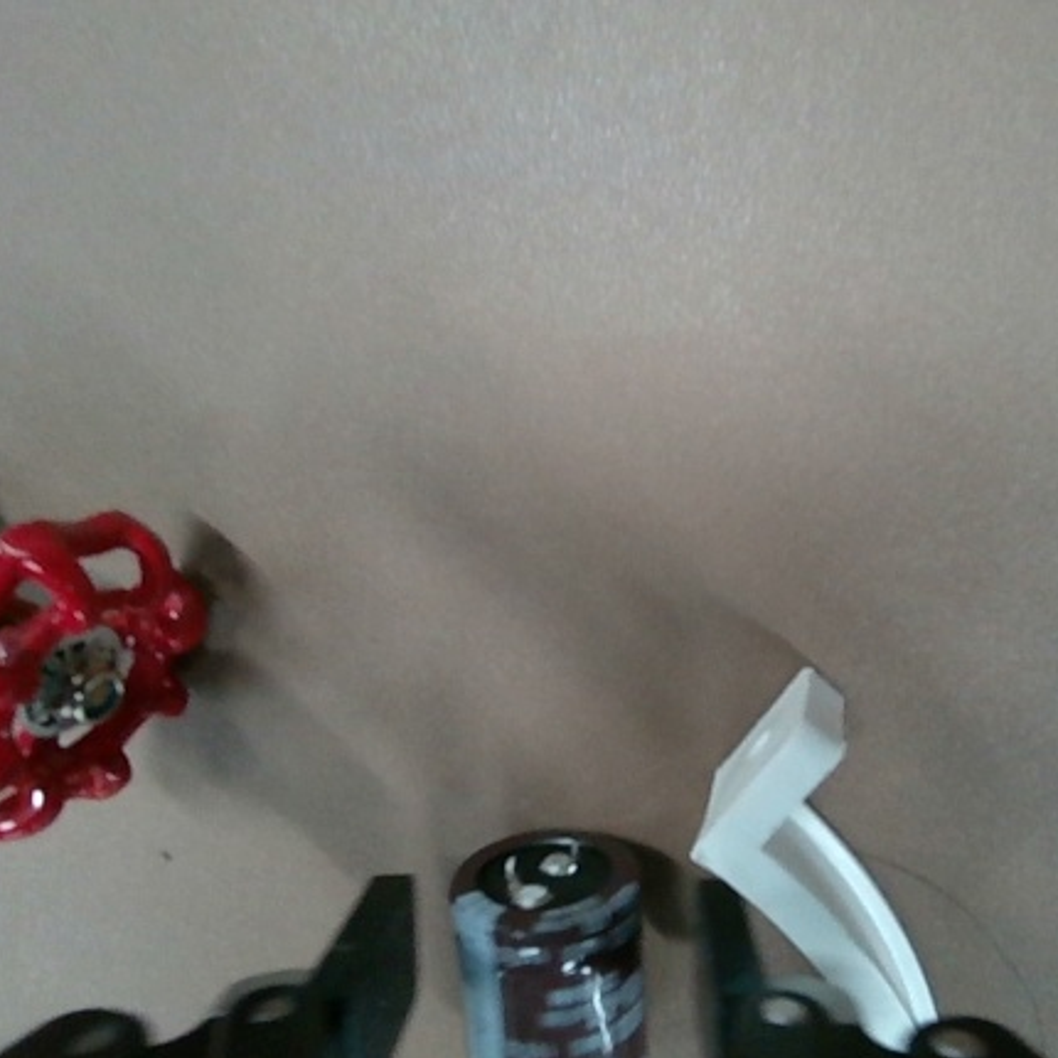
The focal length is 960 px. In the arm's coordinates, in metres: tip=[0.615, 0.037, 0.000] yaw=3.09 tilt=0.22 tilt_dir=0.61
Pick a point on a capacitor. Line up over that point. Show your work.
Capacitor: pixel (544, 904)
Going straight down, the gripper lands at: (550, 961)
Error right in the picture ≈ 0.005 m
Error up in the picture ≈ 0.022 m
Picture right, in the arm's axes = (cos(yaw), sin(yaw)) = (cos(3.09), sin(3.09)) = (-0.999, 0.052)
Picture up, in the arm's axes = (-sin(yaw), cos(yaw)) = (-0.052, -0.999)
Move = error right × picture right + error up × picture up = 0.005 × (-0.999, 0.052) + 0.022 × (-0.052, -0.999) = (-0.006, -0.022) m
Target = tip + move = (0.615, 0.037) + (-0.006, -0.022) = (0.609, 0.015) m
Distance to move = √((-0.006)² + (-0.022)²) = 0.023 m
Lined up to begin with (within 0.02 m)? 0.023 ≥ 0.02, so no
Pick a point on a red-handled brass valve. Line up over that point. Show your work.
Red-handled brass valve: pixel (65, 663)
Going straight down, the gripper lands at: (550, 961)
Error right in the picture ≈ -0.062 m
Error up in the picture ≈ 0.059 m
Picture right, in the arm's axes = (cos(yaw), sin(yaw)) = (cos(3.09), sin(3.09)) = (-0.999, 0.052)
Picture up, in the arm's axes = (-sin(yaw), cos(yaw)) = (-0.052, -0.999)
Move = error right × picture right + error up × picture up = -0.062 × (-0.999, 0.052) + 0.059 × (-0.052, -0.999) = (0.059, -0.062) m
Target = tip + move = (0.615, 0.037) + (0.059, -0.062) = (0.674, -0.025) m
Distance to move = √(0.059² + (-0.062)²) = 0.086 m
Lined up to begin with (within 0.02 m)? 0.086 ≥ 0.02, so no
